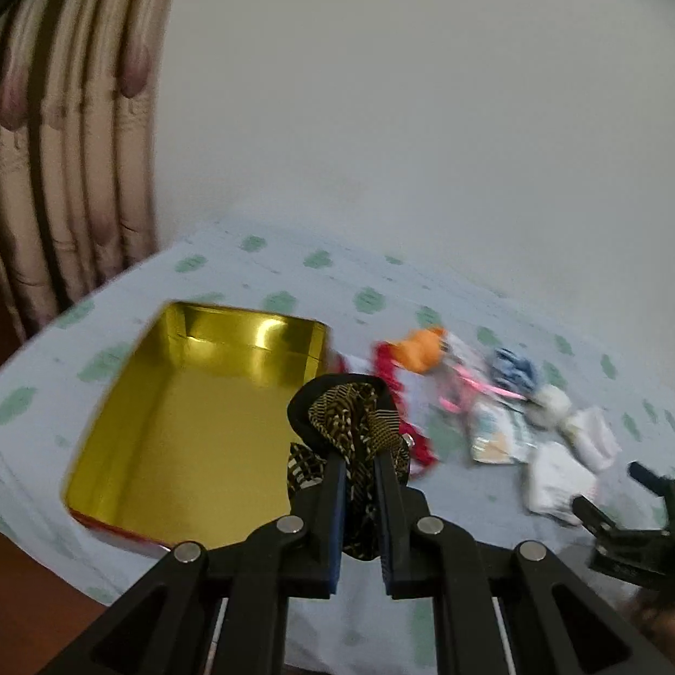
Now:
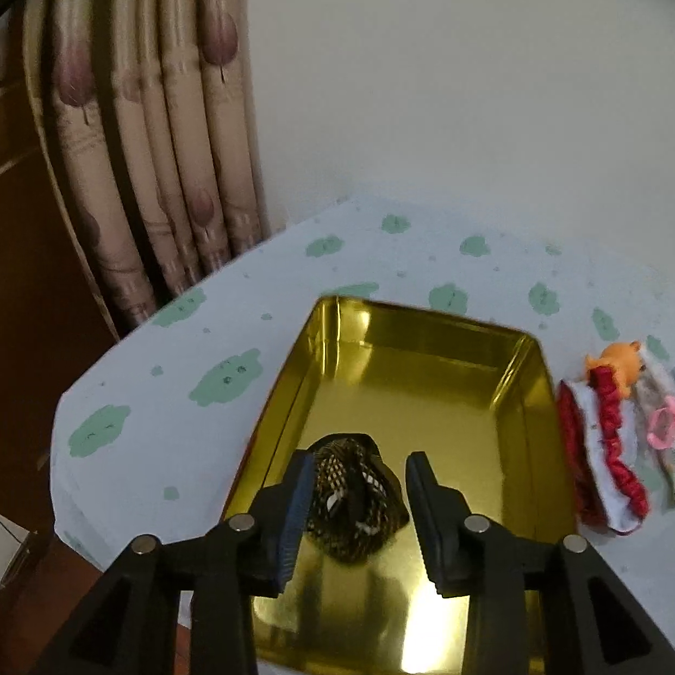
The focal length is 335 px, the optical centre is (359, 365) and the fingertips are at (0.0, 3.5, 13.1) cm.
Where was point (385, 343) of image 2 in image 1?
[217, 338]
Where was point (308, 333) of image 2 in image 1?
[155, 329]
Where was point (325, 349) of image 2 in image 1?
[171, 344]
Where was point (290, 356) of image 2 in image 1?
[139, 349]
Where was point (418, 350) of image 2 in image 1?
[241, 343]
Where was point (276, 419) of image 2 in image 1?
[127, 395]
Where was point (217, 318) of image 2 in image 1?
[101, 322]
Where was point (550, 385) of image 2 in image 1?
[328, 359]
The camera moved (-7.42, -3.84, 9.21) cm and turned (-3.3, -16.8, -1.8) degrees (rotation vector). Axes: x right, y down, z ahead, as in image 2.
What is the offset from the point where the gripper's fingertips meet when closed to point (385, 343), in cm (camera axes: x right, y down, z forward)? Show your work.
Match in image 1: (217, 338)
Lens distortion: too large to triangulate
Estimated depth ~ 29.0 cm
Right of the camera = (x - centre x) * depth / focal length = (385 - 359) * 29.0 / 335 = 2.3 cm
Down from the camera = (y - centre y) * depth / focal length = (343 - 365) * 29.0 / 335 = -1.9 cm
Offset = (right, down, depth) - fingertips = (2.3, -1.9, 29.0) - (0.0, 3.5, 13.1) = (2.3, -5.4, 15.9) cm
If I closed now, would that point be between the fingertips? no
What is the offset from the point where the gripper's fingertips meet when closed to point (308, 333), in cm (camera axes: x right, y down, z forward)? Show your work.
Match in image 1: (155, 329)
Lens distortion: too large to triangulate
Estimated depth ~ 23.9 cm
Right of the camera = (x - centre x) * depth / focal length = (308 - 359) * 23.9 / 335 = -3.6 cm
Down from the camera = (y - centre y) * depth / focal length = (333 - 365) * 23.9 / 335 = -2.3 cm
Offset = (right, down, depth) - fingertips = (-3.6, -2.3, 23.9) - (0.0, 3.5, 13.1) = (-3.6, -5.8, 10.8) cm
If I closed now, would that point be between the fingertips? no
